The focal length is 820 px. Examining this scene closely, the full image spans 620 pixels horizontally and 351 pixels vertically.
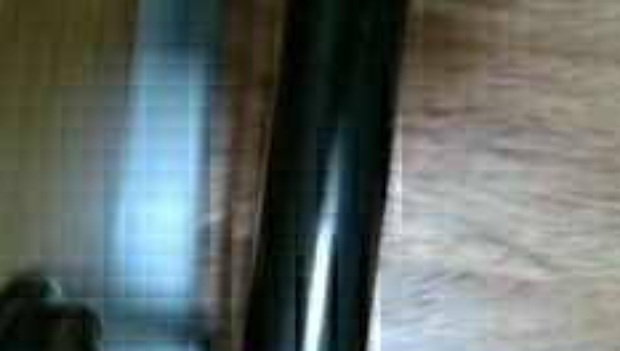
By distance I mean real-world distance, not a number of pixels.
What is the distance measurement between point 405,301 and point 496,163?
42 mm

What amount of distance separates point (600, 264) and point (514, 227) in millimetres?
24

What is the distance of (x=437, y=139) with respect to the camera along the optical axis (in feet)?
0.671

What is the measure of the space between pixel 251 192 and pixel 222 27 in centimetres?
4.2

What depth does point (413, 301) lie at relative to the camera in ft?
0.669

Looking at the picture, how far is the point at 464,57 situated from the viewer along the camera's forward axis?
0.205m

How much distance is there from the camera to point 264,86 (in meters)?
0.207

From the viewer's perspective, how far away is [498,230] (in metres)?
0.204

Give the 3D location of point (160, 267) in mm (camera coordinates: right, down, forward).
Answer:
(-37, 23, 206)

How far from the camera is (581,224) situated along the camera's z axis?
204 millimetres

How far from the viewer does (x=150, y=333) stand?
20.5 centimetres

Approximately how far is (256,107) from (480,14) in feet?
0.200

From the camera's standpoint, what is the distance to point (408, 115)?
0.671 feet

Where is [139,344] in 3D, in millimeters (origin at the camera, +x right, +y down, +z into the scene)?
(-42, 42, 205)

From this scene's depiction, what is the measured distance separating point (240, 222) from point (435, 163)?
5.1 centimetres

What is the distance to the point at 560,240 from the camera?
0.204 metres

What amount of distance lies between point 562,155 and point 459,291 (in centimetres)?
4.3

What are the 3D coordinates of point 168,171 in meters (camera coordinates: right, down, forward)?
(-0.035, -0.001, 0.207)
